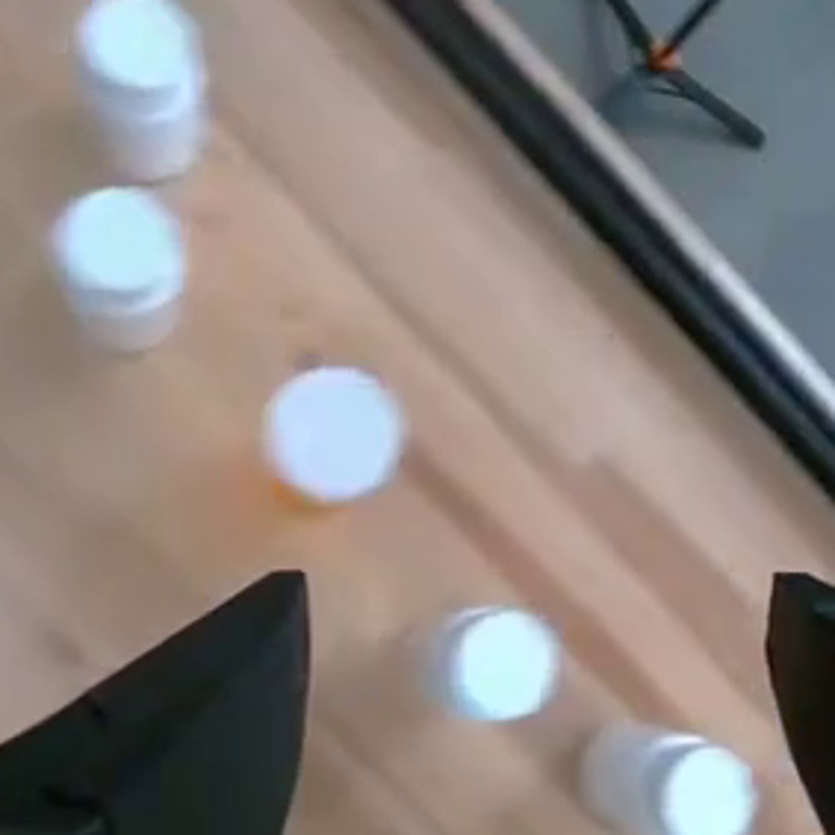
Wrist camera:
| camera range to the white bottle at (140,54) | 32.2 cm |
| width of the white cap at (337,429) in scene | 4.6 cm |
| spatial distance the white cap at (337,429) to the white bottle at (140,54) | 14.3 cm |
